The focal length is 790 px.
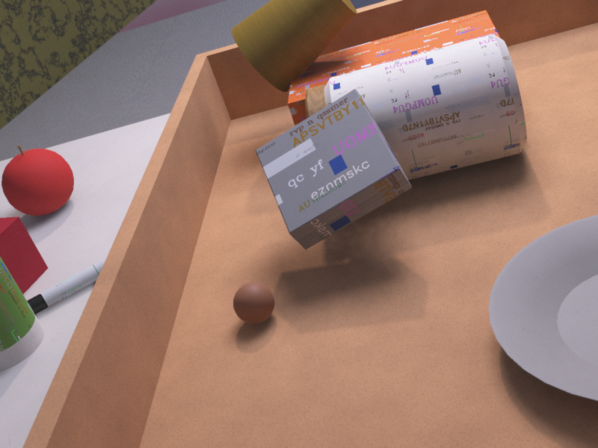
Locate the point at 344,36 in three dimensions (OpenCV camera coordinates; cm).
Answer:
(4.4, -18.1, 75.9)

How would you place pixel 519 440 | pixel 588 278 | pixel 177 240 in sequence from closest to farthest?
pixel 519 440 → pixel 588 278 → pixel 177 240

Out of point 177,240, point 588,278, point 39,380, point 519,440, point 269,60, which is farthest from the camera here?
point 269,60

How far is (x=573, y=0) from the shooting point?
73.1 centimetres

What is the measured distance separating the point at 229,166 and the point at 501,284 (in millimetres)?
342

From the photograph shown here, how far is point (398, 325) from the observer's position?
0.463 m

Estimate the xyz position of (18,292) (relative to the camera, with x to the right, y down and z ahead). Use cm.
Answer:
(-19.9, 4.8, 55.7)

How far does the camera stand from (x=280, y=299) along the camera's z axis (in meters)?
0.521

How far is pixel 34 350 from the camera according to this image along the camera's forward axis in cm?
56.3

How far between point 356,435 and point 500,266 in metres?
0.147

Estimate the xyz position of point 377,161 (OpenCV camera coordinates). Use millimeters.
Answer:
(49, -39, 493)

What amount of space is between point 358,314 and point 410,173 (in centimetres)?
13.5

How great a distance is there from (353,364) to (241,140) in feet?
1.191

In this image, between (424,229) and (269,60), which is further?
(269,60)

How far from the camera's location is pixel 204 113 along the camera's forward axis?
2.369ft

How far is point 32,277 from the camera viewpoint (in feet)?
2.125

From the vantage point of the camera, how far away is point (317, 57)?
677 millimetres

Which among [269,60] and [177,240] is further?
[269,60]

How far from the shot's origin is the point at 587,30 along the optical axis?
0.733 metres

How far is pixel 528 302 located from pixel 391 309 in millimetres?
85

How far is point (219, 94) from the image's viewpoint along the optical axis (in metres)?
0.790

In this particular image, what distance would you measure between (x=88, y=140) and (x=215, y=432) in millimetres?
548
